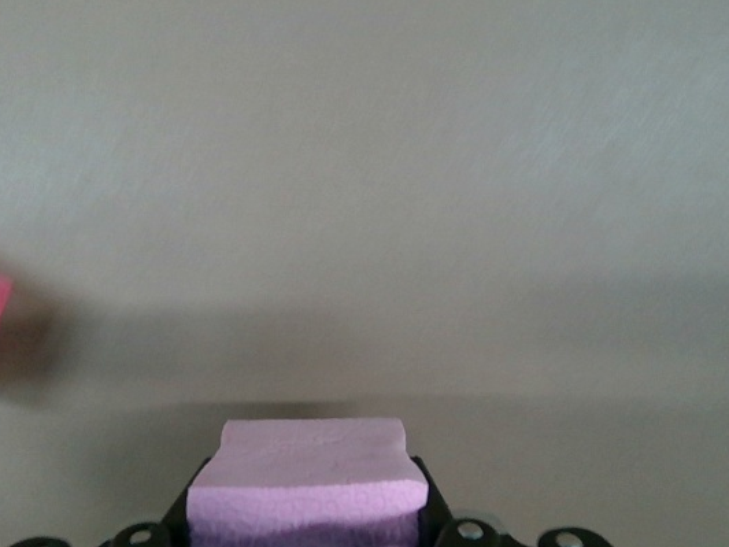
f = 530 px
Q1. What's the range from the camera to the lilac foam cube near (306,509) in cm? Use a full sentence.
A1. The camera depth at the lilac foam cube near (306,509) is 11.5 centimeters.

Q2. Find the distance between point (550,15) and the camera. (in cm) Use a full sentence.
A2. From where the picture was taken, point (550,15) is about 22.8 centimeters away.

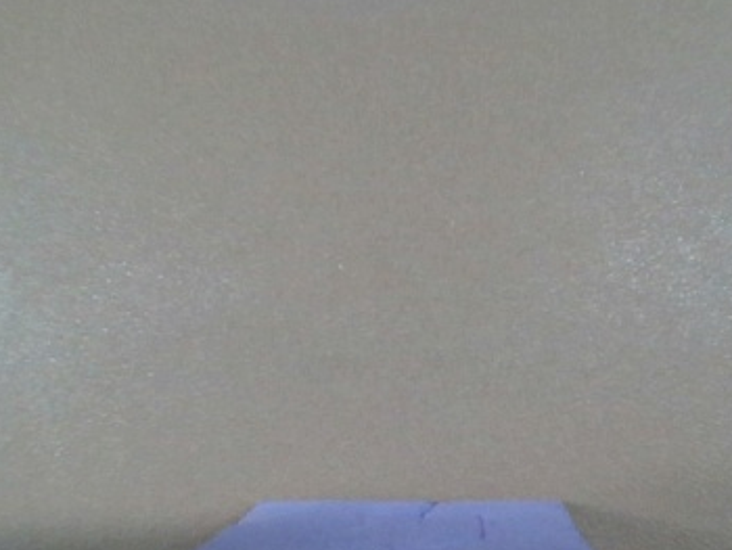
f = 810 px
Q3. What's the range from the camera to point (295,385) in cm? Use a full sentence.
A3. The camera depth at point (295,385) is 17.2 centimeters.

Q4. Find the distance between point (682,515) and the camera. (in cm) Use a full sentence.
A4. From where the picture was taken, point (682,515) is about 15.5 centimeters away.

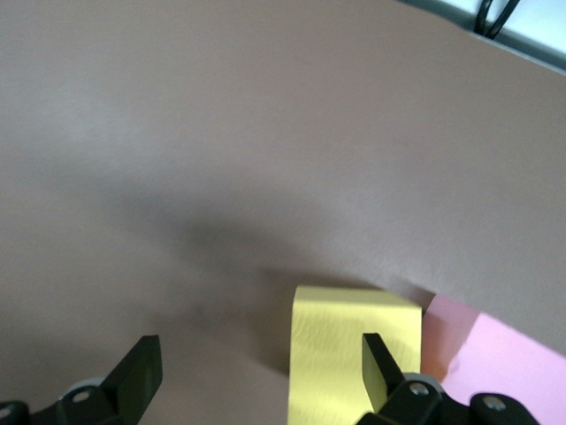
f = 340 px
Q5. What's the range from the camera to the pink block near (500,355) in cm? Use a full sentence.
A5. The camera depth at the pink block near (500,355) is 15.2 centimeters.

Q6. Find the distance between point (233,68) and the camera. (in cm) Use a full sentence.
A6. From where the picture was taken, point (233,68) is about 24.0 centimeters away.

